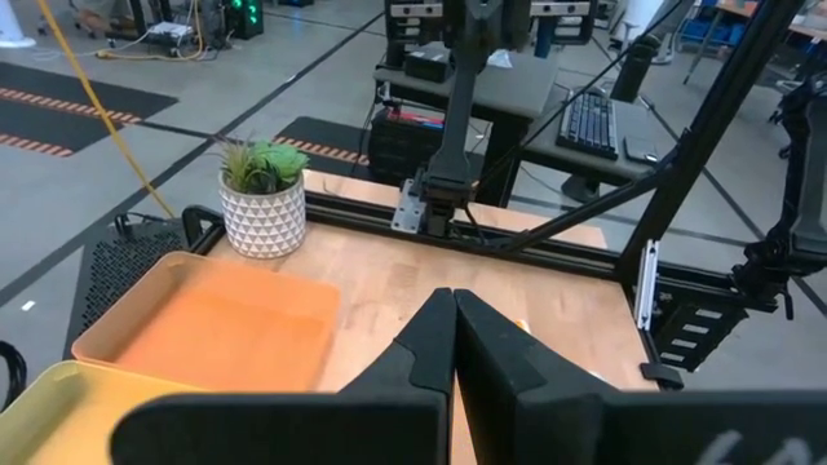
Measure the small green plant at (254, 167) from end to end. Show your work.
Actual size: about 12.0 cm
Endpoints: (221, 167), (303, 167)
Apparent size = 303 - 221 = 82 px
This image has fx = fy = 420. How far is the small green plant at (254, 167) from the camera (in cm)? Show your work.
Depth = focal length * actual size / apparent size = 420 * 12.0 / 82 = 61.5 cm
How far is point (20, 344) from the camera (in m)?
1.41
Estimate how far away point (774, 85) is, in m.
4.40
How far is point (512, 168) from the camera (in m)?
1.13
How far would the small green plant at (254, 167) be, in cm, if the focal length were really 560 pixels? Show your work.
Depth = focal length * actual size / apparent size = 560 * 12.0 / 82 = 82.0 cm
